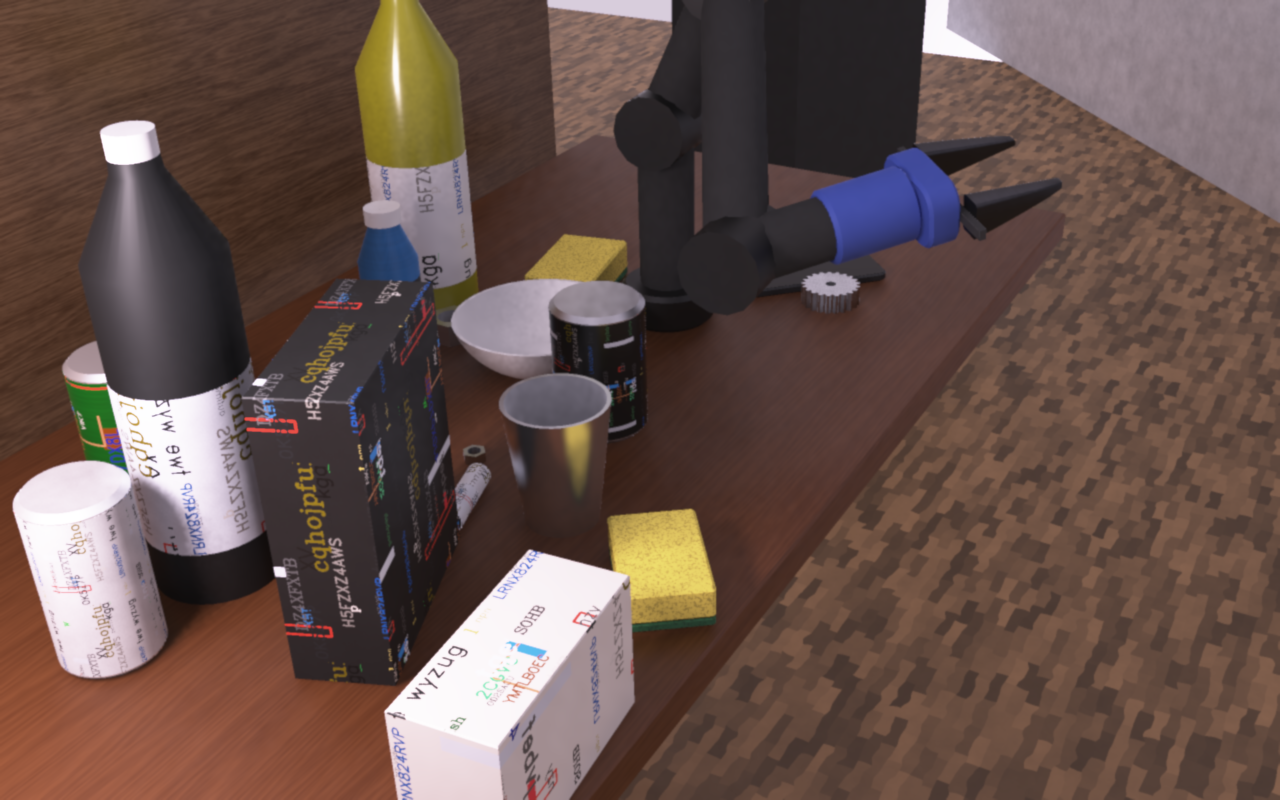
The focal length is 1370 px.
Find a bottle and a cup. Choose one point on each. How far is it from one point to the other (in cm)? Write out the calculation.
Bottle: at (176, 374), depth ~ 82.2 cm
Cup: at (558, 453), depth ~ 91.6 cm
Gap across the image ~ 23.0 cm
Depth gap = 91.6 - 82.2 = 9.4 cm
Straight-line distance = sqrt(gap across the image**2 + depth gap**2) = sqrt(23.0**2 + 9.4**2) = 24.8 cm
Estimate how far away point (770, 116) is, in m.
3.03
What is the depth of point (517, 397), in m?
0.96
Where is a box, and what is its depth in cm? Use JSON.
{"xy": [520, 689], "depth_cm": 68.5}
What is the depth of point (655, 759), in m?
2.08
